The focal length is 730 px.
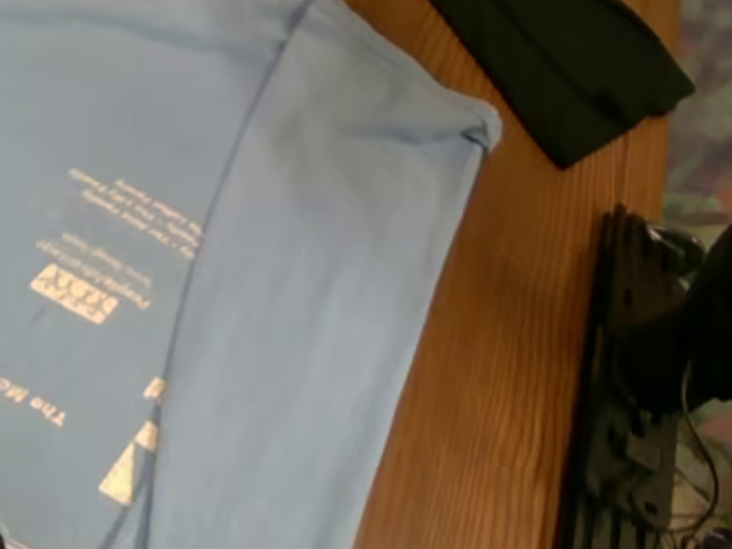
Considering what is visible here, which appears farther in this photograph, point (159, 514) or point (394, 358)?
point (394, 358)

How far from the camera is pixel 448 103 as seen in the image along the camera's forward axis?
1.761ft

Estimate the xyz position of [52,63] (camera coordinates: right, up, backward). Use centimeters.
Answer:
(-18.5, 12.5, -42.5)

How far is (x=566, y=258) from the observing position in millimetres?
555

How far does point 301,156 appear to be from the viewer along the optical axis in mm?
479

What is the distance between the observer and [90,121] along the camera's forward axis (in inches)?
16.52

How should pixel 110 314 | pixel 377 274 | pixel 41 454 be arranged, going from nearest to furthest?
pixel 41 454 → pixel 110 314 → pixel 377 274

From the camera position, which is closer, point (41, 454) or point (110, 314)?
point (41, 454)

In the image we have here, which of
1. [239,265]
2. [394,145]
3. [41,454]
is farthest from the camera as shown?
[394,145]

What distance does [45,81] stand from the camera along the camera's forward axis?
0.417 meters

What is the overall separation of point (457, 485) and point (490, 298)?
5.36 inches

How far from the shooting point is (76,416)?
0.346 meters

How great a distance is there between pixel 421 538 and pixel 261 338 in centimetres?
14.4

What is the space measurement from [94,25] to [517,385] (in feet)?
1.163

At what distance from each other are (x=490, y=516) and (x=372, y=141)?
26.3 centimetres

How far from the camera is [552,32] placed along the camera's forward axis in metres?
0.668

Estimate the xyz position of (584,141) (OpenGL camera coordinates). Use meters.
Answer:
(0.184, 0.113, -0.620)

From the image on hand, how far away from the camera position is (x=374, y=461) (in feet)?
1.333

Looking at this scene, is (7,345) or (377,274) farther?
(377,274)

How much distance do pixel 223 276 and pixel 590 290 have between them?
0.944ft

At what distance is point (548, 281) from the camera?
537 mm

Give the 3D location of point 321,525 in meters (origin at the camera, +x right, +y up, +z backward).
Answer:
(-0.024, -0.133, -0.376)

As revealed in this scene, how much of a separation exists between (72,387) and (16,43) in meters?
0.211
